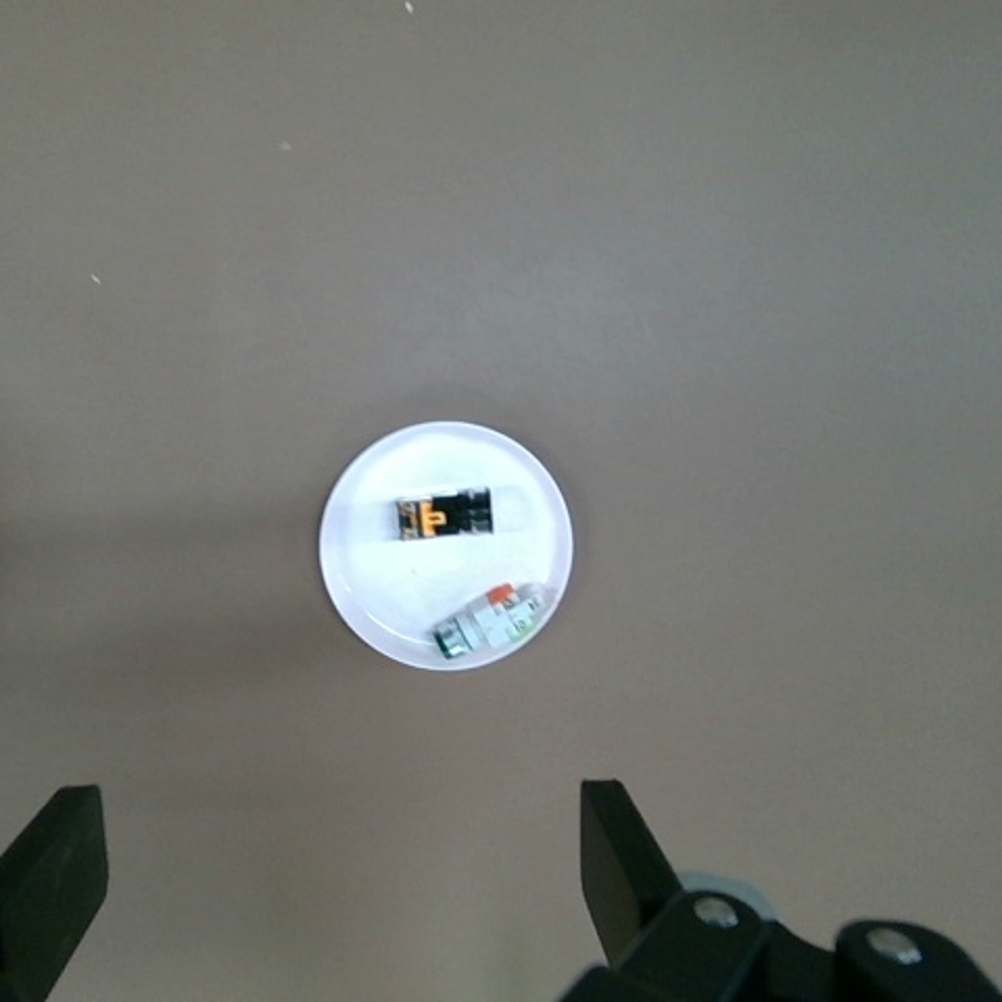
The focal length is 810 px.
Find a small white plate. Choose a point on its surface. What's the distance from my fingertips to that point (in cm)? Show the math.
Where the fingertips would meet: pixel (341, 798), depth ~ 16.4 cm
Small white plate: pixel (374, 589), depth ~ 61.0 cm
Ahead = object depth - fingertip depth = 61.0 - 16.4 = 44.6 cm
Right of the fingertips ~ -0.5 cm
Down from the fingertips ~ 0.5 cm
Total distance = sqrt(ahead**2 + right**2 + down**2) = sqrt(44.6**2 + (-0.5)**2 + 0.5**2) = 44.6 cm
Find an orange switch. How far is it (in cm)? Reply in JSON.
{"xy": [445, 514], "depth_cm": 57.1}
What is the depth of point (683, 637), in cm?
61.7
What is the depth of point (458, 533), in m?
0.57
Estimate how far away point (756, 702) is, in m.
0.62
